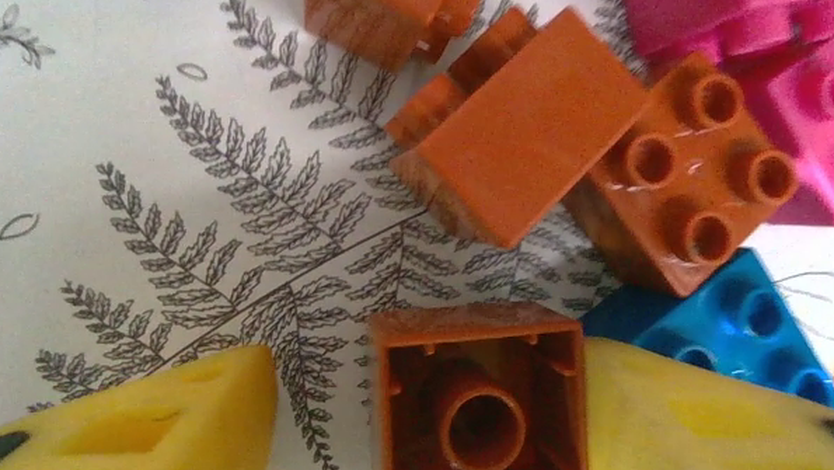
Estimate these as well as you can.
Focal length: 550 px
gripper left or right of the blue lego at pixel (735, 329)? left
Is the orange-brown brick at pixel (694, 176) situated within 0.1 m of the tips of the gripper's fingers, straight-line? Yes
To be placed on the orange-brown brick at pixel (694, 176), does the blue lego at pixel (735, 329) have to go down or up in the frame? up
